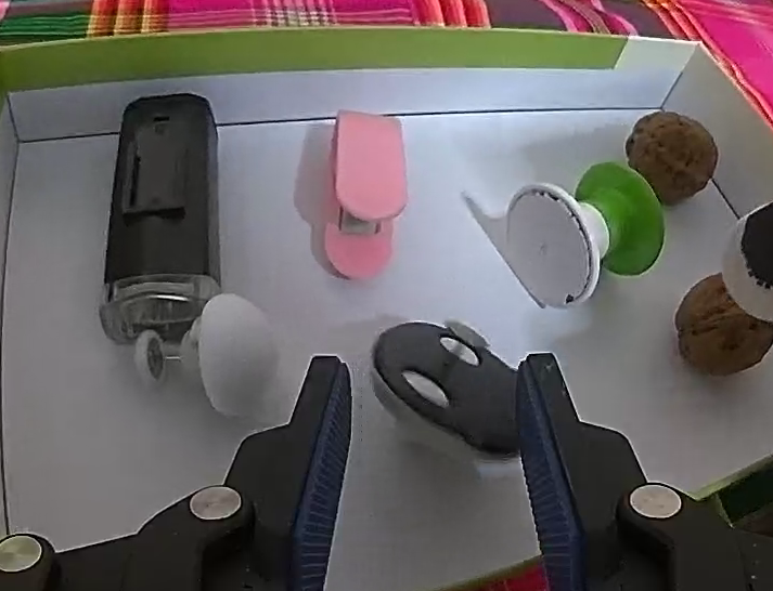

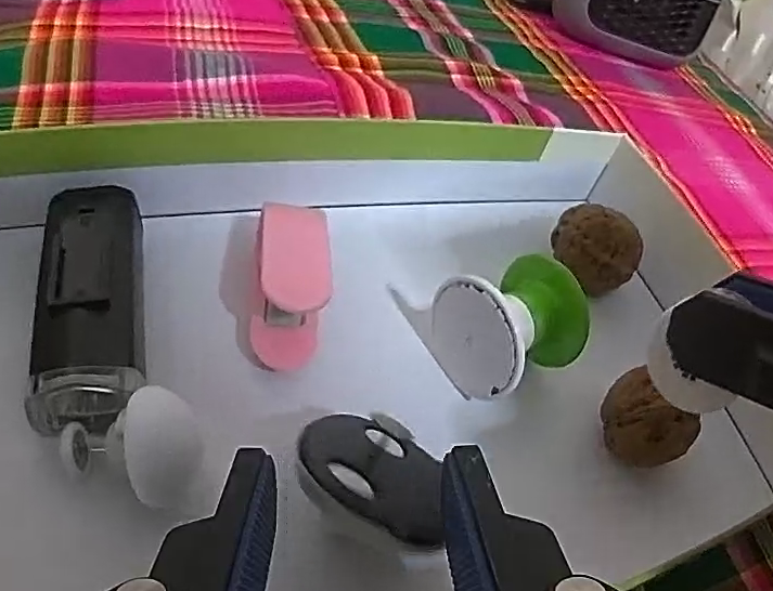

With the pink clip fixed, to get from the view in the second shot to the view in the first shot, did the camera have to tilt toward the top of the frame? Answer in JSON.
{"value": "no"}
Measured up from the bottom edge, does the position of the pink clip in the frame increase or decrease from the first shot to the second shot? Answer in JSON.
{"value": "decrease"}
